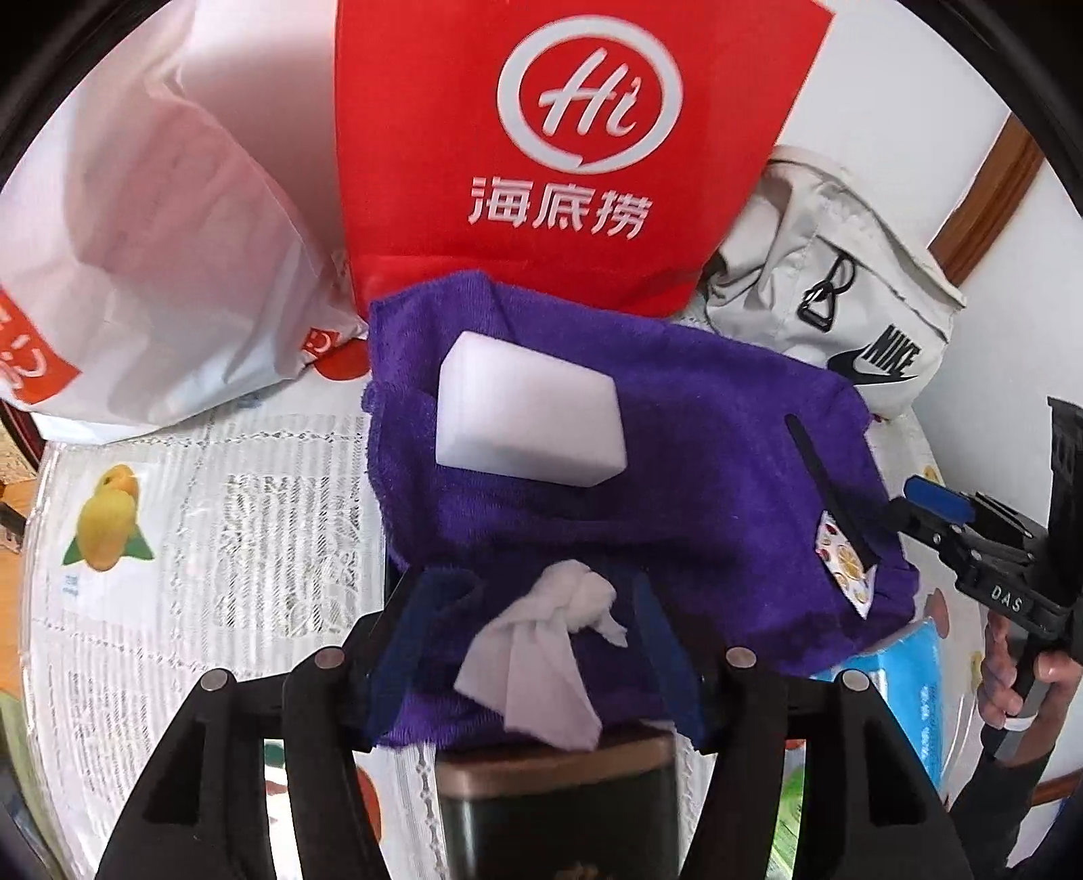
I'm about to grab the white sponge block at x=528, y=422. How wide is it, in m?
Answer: The white sponge block at x=528, y=422: about 0.055 m.
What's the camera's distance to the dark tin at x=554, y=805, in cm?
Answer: Roughly 9.5 cm.
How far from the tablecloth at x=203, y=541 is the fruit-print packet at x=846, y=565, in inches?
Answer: The distance is about 14.8 in.
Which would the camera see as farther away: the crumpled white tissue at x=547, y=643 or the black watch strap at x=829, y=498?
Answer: I'd go with the black watch strap.
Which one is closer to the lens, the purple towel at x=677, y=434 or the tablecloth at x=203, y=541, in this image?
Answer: The tablecloth is closer to the camera.
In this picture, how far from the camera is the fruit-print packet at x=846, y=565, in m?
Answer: Maybe 0.213 m.
